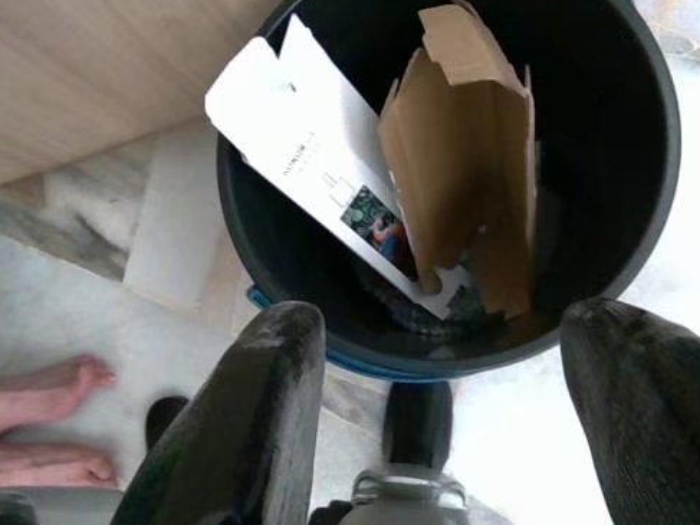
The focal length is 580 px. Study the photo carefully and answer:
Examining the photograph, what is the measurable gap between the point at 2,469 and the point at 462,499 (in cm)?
61.0

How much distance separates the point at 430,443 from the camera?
0.606 meters

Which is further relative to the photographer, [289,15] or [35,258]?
[35,258]

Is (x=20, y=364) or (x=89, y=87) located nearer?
(x=89, y=87)

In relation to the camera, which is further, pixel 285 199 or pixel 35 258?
pixel 35 258

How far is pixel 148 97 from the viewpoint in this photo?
22.09 inches

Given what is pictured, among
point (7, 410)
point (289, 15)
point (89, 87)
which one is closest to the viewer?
point (289, 15)

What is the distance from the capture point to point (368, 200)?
1.624ft

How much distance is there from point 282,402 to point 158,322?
0.701 metres

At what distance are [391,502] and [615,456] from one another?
0.750ft

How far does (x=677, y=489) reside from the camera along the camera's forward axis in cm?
6.4

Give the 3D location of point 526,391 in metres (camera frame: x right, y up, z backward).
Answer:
(0.196, -0.143, -0.631)

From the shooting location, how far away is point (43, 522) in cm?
34.5

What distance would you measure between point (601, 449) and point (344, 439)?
0.607 meters

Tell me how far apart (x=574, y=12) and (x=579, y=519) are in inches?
19.98

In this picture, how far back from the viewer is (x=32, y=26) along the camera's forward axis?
42.1 cm

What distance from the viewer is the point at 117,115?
587 mm

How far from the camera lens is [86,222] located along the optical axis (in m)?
0.761

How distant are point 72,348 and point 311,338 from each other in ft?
2.476

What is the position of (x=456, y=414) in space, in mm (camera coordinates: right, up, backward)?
(119, -171, -642)

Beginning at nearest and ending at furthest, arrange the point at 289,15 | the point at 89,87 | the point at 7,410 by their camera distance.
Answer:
1. the point at 289,15
2. the point at 89,87
3. the point at 7,410

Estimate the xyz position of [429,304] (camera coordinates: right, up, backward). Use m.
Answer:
(0.080, -0.042, -0.585)

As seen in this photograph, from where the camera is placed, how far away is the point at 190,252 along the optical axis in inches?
28.67
